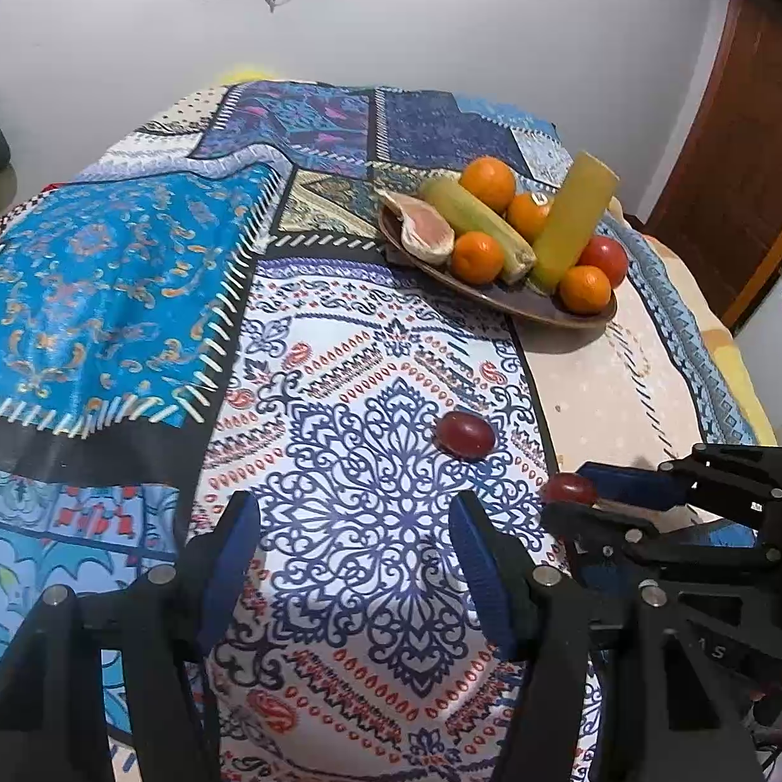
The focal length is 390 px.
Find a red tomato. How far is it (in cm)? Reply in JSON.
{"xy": [602, 253], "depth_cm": 23.0}
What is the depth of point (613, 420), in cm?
19.9
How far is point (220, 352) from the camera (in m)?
0.196
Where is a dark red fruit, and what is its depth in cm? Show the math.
Pixel: (466, 435)
Edges: (437, 423), (494, 446)
Size in pixels = √((494 − 437)² + (446 − 423)²) = 61 px
Physical size ≈ 2.8 cm
Distance = focal length × physical size / size in pixels = 390 × 2.8 / 61 = 17.9 cm
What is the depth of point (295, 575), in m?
0.134
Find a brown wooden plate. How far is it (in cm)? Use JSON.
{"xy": [529, 301], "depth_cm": 24.3}
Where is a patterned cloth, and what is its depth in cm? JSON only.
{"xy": [356, 681], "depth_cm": 11.0}
